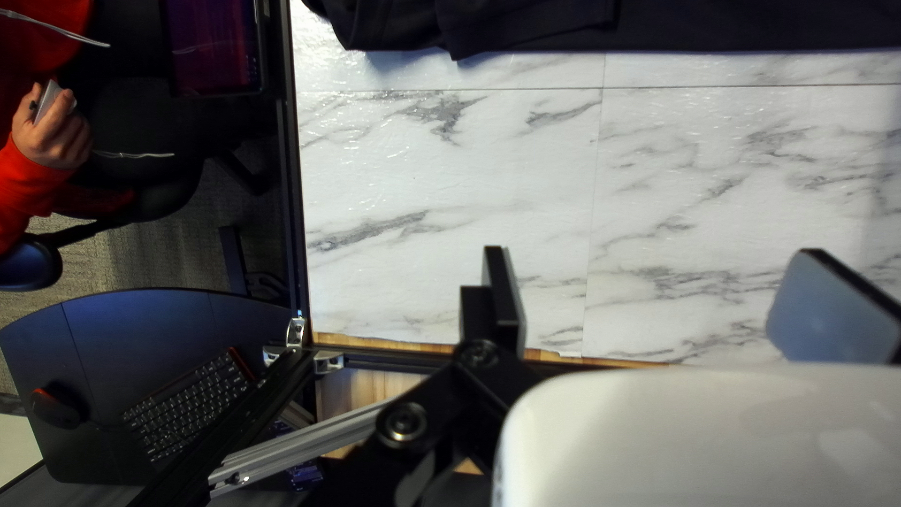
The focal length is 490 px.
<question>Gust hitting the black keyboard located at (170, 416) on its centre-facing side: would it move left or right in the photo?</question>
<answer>left</answer>
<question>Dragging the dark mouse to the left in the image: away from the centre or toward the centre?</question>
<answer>away from the centre</answer>
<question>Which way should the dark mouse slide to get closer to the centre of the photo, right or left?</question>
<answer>right</answer>
